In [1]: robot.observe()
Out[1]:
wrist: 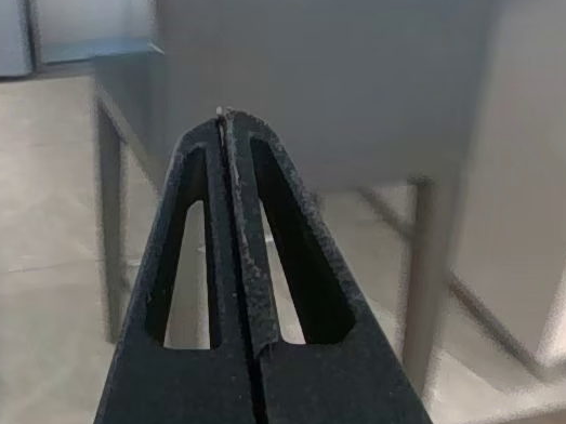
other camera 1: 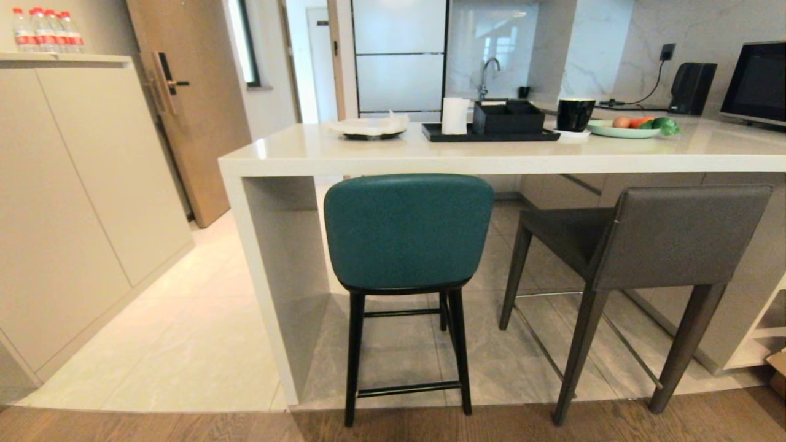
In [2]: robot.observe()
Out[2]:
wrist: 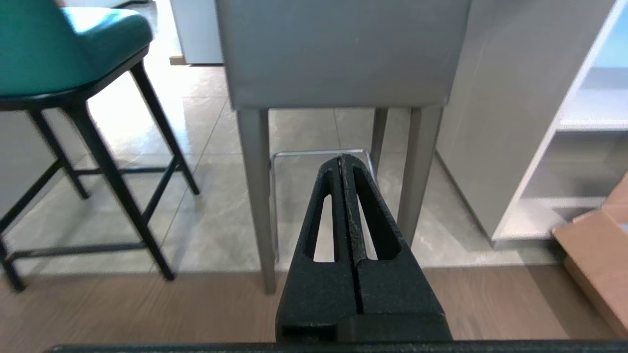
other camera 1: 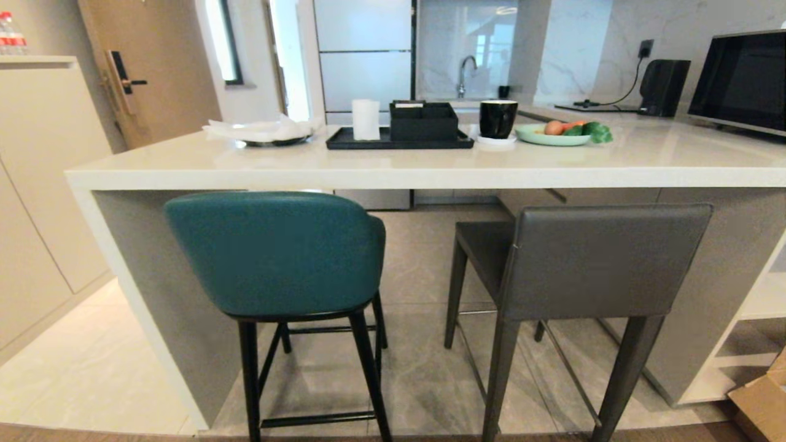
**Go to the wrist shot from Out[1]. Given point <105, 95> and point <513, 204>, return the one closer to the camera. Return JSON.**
{"estimate": "point <105, 95>"}

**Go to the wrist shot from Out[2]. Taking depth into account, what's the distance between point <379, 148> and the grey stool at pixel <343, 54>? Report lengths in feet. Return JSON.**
{"estimate_ft": 2.1}

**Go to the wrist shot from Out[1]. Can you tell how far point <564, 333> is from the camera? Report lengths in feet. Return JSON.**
{"estimate_ft": 4.3}

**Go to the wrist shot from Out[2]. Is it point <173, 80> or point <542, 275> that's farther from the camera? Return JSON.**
{"estimate": "point <173, 80>"}

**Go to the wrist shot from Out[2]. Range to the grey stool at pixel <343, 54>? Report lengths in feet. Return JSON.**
{"estimate_ft": 1.7}

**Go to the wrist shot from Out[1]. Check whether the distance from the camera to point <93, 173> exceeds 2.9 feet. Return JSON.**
{"estimate": true}

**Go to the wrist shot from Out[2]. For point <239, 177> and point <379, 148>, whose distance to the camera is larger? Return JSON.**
{"estimate": "point <239, 177>"}

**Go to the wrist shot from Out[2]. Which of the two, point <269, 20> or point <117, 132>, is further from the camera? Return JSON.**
{"estimate": "point <117, 132>"}

